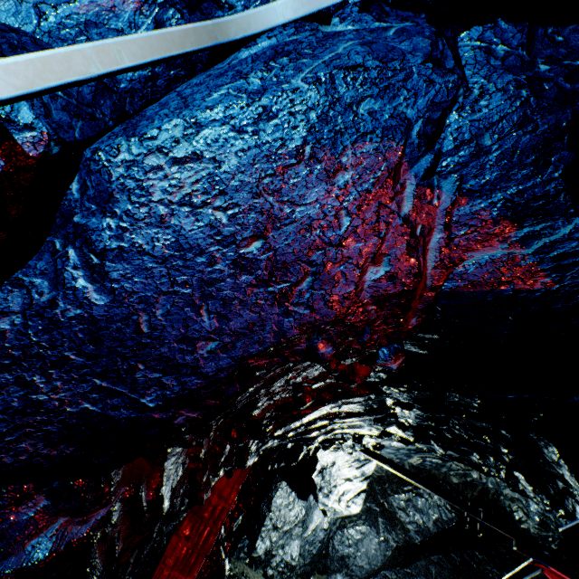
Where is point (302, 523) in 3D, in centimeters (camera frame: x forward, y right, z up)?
(1141, 52, -922)

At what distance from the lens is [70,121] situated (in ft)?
5.78

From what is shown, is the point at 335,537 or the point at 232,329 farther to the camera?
the point at 335,537

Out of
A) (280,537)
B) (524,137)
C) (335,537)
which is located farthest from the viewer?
(335,537)

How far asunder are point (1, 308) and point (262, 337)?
4.94 feet

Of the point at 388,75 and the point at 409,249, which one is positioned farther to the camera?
the point at 409,249

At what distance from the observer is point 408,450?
10.1 metres

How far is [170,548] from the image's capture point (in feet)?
12.8

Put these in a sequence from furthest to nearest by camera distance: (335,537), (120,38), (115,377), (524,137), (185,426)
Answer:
(335,537) > (185,426) > (115,377) > (524,137) > (120,38)

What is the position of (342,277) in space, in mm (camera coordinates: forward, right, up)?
(1781, 326, 75)

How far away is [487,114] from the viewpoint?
1.56 m

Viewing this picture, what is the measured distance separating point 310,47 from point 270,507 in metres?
13.2

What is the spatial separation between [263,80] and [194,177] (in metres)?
0.60

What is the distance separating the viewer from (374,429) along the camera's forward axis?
461 centimetres

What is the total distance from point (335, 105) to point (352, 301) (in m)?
1.09

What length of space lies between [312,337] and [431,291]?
0.87 m

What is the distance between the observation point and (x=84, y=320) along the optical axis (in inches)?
67.4

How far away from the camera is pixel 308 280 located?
177cm

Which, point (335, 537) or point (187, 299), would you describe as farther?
point (335, 537)

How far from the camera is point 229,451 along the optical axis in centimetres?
365

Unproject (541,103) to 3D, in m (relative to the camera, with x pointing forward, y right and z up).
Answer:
(1.50, 1.30, 0.96)

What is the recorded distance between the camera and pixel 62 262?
1.64 metres

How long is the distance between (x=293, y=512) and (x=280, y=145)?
1359cm
